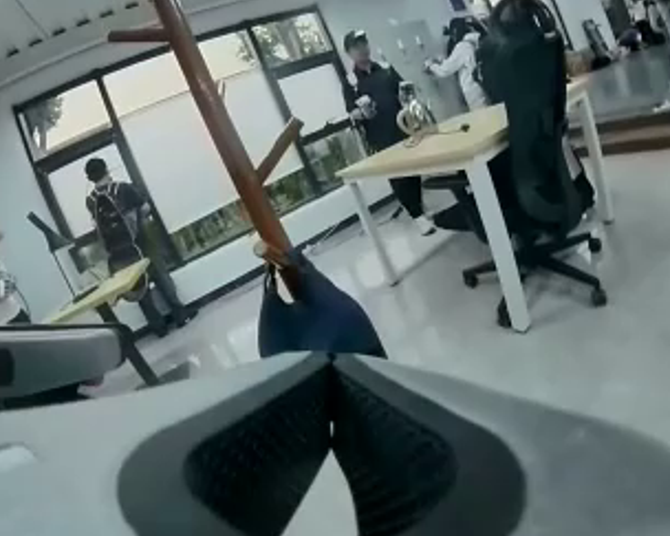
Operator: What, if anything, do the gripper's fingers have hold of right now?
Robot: Nothing that can be seen
Operator: Which of the cap at (316, 314) and pixel (452, 12) is at the greater distance from the camera? Answer in a sentence.
Robot: Of the cap at (316, 314) and pixel (452, 12), the one with the larger depth is pixel (452, 12).
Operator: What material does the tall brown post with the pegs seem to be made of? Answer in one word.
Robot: Wood
Operator: Now find how far pixel (201, 303) is from the cap at (316, 314). Answer in a sentence.
Robot: Going straight from the cap at (316, 314) to pixel (201, 303) covers 3.17 metres.
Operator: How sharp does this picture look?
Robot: Somewhat blurry and low resolution
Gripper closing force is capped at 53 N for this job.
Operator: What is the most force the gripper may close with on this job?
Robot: The gripper may close with at most 53 N.
